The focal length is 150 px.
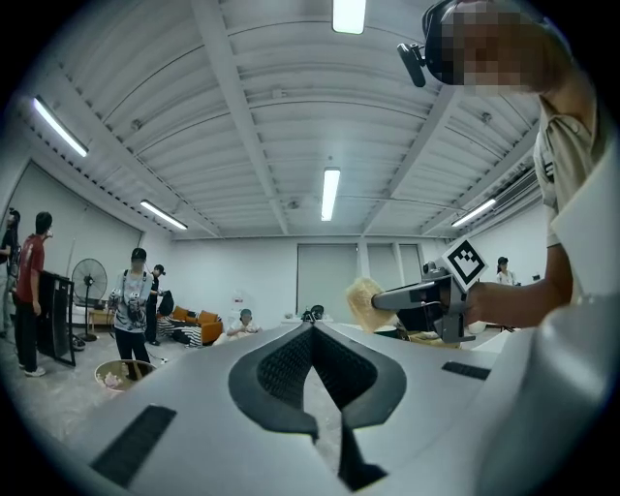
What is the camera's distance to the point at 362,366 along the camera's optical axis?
6.4 cm

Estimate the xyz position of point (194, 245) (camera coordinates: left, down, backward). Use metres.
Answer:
(3.405, -0.096, -3.688)

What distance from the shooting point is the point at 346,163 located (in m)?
1.751

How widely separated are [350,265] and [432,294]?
3.457 meters

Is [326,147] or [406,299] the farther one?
[326,147]

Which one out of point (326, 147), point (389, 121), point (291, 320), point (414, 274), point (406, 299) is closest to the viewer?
point (406, 299)

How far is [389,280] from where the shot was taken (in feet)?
10.851

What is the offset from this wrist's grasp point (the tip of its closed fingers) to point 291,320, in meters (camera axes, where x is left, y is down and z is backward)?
(0.361, 1.360, -2.594)

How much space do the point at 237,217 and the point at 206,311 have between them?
252.2cm

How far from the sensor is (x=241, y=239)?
3715 millimetres

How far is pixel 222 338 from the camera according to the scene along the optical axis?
226.0 cm

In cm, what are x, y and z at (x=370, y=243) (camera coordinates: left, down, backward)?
(-158.0, -13.2, -358.2)

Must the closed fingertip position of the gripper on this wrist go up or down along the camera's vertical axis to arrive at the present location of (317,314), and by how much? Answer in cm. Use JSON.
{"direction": "down", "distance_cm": 121.0}

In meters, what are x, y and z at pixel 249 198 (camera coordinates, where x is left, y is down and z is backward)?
(1.072, -0.916, -2.448)

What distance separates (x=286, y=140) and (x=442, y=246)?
4.762 m

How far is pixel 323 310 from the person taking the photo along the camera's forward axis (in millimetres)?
3044

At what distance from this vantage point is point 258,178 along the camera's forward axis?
2.006 metres

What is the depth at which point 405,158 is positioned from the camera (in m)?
1.534

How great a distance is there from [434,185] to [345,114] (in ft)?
6.472

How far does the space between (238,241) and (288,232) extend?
143.1 centimetres

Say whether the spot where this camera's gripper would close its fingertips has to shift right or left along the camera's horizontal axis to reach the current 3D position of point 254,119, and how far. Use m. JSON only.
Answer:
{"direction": "left", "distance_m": 0.571}

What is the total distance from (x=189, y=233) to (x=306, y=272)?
143.76 inches

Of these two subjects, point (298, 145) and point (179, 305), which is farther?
point (179, 305)

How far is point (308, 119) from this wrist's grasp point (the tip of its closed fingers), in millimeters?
1759

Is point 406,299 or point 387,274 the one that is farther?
point 387,274

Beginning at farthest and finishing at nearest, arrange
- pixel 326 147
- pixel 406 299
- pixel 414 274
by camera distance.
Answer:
pixel 414 274, pixel 326 147, pixel 406 299

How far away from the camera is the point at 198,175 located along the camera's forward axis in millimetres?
1785
